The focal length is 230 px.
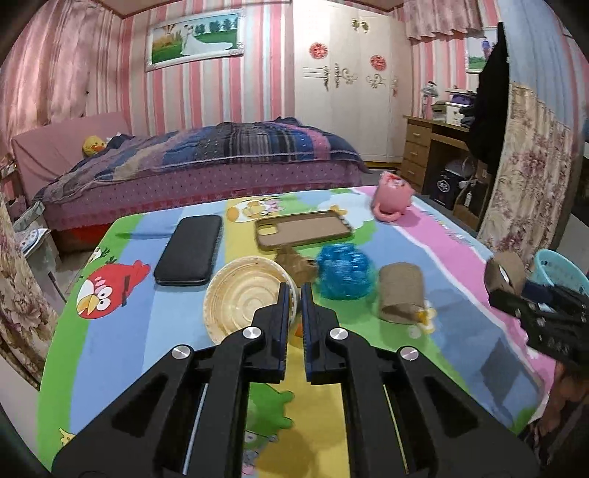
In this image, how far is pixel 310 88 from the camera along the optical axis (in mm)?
2093

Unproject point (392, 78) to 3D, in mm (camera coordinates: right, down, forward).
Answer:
(1224, -1943, 2146)

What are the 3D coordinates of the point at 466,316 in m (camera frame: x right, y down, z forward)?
(0.208, 0.100, 0.202)

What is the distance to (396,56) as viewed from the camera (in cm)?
199.7

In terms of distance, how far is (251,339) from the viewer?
0.236ft

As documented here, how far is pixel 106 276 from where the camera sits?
0.833 ft

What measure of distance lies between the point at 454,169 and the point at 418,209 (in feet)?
5.984

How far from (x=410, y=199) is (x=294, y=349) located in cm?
35.1

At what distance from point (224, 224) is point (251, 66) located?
290.4 cm

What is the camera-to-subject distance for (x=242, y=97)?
8.236 ft

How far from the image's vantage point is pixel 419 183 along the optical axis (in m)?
1.980

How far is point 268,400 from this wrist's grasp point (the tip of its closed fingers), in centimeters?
10.3

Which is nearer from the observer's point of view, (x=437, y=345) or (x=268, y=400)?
(x=268, y=400)

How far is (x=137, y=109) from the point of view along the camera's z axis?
7.137 feet

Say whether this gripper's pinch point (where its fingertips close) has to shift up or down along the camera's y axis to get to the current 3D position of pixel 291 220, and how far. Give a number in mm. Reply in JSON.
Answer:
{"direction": "up", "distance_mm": 58}

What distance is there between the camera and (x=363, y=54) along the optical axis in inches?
76.89

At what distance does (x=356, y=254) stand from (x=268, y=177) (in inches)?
35.84

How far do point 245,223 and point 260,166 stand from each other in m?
0.733

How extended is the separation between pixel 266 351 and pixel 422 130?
7.659 ft

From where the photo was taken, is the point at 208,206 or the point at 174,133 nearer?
the point at 208,206

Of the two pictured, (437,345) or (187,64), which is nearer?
(437,345)

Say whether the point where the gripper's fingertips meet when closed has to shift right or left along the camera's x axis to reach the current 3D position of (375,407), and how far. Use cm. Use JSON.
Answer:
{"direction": "right", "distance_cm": 2.1}

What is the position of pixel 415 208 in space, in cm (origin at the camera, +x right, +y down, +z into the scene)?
(26.1, -5.6, 44.3)

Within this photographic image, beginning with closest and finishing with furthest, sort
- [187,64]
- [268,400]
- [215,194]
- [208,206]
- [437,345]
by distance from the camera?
[268,400] < [437,345] < [208,206] < [215,194] < [187,64]

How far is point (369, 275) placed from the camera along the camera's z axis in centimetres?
22.6

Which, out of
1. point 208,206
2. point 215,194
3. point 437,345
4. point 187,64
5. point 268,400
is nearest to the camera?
point 268,400

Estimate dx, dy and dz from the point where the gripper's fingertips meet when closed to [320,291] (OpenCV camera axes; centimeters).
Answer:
(2.9, 3.0, 12.0)
